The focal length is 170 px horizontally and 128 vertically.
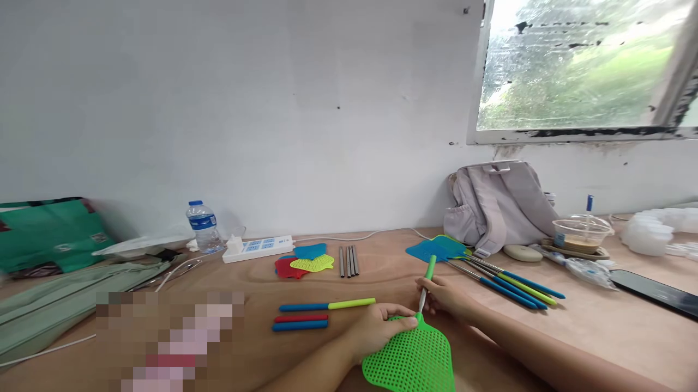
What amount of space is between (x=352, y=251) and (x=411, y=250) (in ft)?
0.599

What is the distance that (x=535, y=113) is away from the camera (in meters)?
0.708

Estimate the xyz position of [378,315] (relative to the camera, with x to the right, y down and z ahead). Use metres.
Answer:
(0.038, 0.243, 0.271)

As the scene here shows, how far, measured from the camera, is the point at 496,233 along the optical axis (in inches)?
19.35

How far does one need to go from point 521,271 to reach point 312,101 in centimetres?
86.3

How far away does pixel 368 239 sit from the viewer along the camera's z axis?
0.630 metres

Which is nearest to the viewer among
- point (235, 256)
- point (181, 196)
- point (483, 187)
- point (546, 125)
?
point (235, 256)

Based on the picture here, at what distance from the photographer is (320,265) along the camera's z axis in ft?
1.562

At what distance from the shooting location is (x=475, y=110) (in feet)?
2.135

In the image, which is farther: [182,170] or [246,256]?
[182,170]

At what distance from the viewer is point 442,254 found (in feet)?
1.648

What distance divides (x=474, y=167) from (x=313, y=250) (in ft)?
2.211

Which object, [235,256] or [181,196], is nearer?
[235,256]

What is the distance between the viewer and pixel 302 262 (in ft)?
1.608

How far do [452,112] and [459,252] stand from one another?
2.066ft

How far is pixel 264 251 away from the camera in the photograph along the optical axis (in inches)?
21.56

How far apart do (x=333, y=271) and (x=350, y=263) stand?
57mm

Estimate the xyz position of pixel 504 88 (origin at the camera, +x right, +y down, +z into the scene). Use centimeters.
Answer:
(482.5, -460.7, 555.8)

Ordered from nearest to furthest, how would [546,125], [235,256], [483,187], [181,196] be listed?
1. [235,256]
2. [483,187]
3. [181,196]
4. [546,125]

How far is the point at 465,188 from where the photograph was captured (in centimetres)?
59.1

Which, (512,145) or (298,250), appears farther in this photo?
(512,145)

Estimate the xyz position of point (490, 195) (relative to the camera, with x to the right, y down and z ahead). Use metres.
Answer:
(0.448, -0.009, 0.570)

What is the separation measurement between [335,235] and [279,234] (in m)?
0.217
